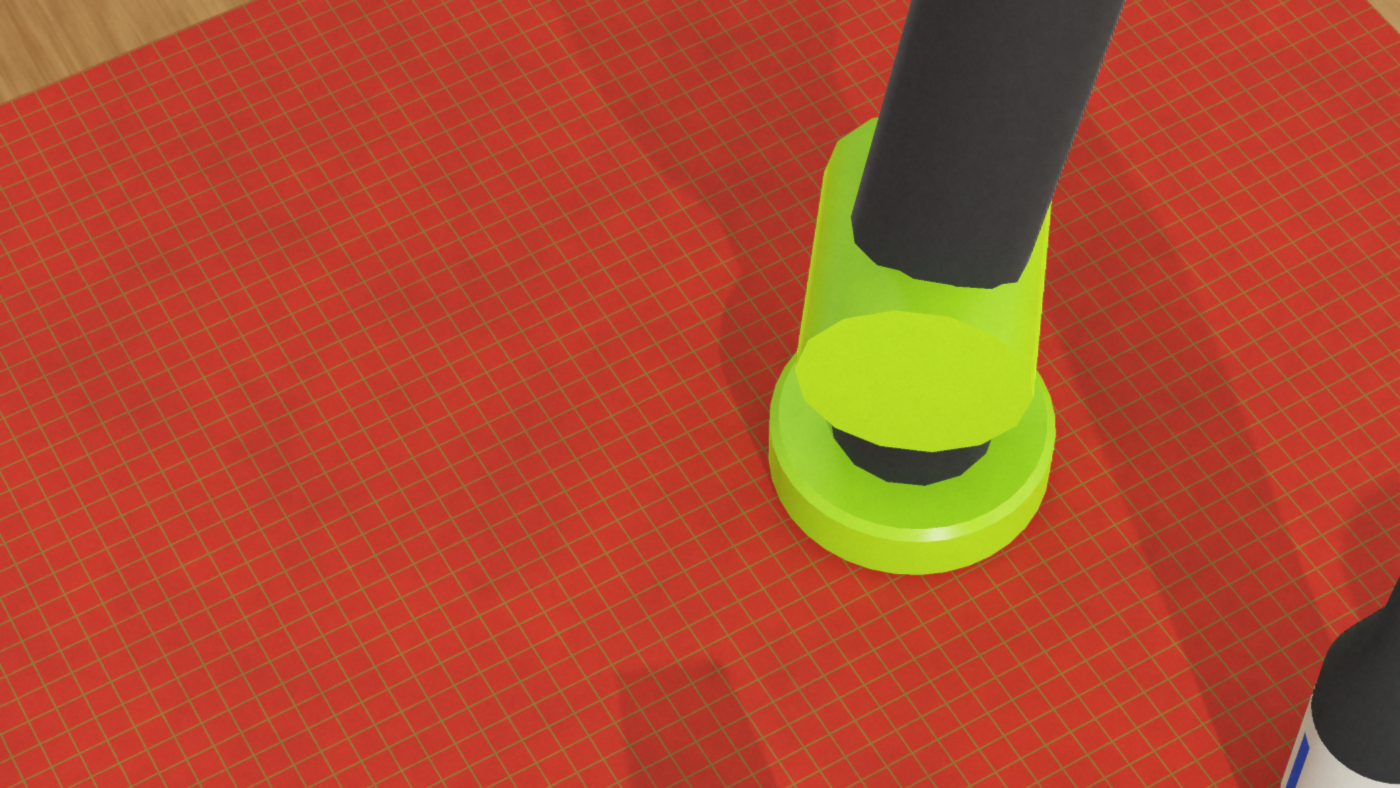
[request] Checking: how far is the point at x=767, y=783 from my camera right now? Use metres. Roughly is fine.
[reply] It's 1.2 m away.
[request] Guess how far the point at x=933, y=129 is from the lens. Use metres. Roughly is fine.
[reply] The camera is 1.1 m from the point at x=933, y=129.
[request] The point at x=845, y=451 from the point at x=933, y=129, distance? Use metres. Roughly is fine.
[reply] About 0.2 m, straight-line.
